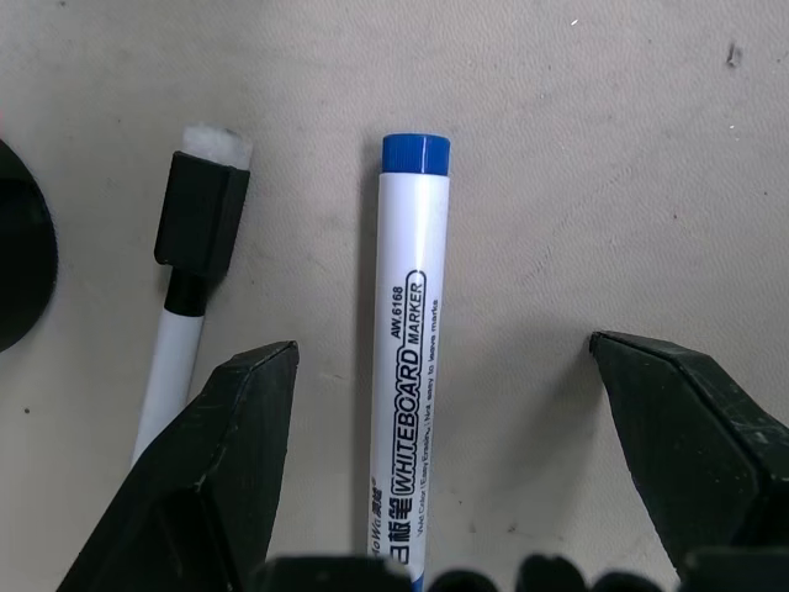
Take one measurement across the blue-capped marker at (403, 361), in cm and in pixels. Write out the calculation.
True size ≈ 1.3 cm
Opposite edges: (373, 360), (437, 363)
Size in the image = √((437 − 373)² + (363 − 360)²) = 64 px
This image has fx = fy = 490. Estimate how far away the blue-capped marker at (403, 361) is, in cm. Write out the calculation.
Depth = focal length × true size / size in the image = 490 × 1.3 / 64 = 10.0 cm
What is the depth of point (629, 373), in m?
0.088
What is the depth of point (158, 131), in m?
0.105
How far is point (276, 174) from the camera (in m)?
0.106
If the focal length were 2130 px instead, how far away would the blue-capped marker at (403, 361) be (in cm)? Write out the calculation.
Depth = focal length × true size / size in the image = 2130 × 1.3 / 64 = 43.3 cm
